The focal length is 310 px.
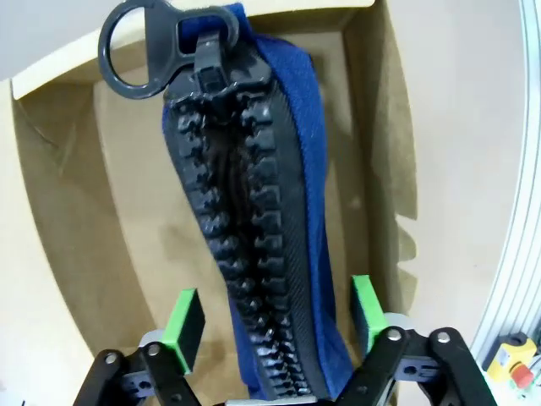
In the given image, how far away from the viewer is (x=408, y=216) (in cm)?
13.3

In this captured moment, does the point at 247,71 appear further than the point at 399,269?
No

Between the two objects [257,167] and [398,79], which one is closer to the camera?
[257,167]

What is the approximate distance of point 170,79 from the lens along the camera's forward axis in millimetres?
95

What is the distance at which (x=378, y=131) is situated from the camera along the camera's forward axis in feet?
0.471

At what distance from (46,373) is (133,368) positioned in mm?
344

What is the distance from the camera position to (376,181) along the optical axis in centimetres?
16.4

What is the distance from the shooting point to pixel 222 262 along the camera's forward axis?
91mm

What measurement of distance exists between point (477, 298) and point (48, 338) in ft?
1.453

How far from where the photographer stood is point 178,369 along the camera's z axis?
0.297 ft

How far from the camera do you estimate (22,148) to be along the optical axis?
0.384 ft

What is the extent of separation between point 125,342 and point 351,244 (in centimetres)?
17.7

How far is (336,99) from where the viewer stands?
0.589 feet

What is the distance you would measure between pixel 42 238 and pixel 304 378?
0.146m

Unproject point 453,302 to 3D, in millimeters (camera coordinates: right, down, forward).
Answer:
(162, 84, 229)

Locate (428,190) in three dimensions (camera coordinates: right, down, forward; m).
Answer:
(0.115, -0.012, 0.203)

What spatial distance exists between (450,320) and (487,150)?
154mm

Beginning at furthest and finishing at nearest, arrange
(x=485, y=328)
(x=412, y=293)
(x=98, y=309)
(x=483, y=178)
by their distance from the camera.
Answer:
(x=485, y=328) > (x=483, y=178) > (x=98, y=309) > (x=412, y=293)

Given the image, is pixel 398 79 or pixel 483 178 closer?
pixel 398 79

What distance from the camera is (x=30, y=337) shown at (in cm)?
25.9

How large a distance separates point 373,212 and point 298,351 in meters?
0.105

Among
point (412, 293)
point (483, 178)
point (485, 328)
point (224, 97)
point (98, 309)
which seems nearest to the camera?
point (224, 97)

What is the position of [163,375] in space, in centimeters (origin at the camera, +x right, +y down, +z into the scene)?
(-3.4, 5.4, 8.4)
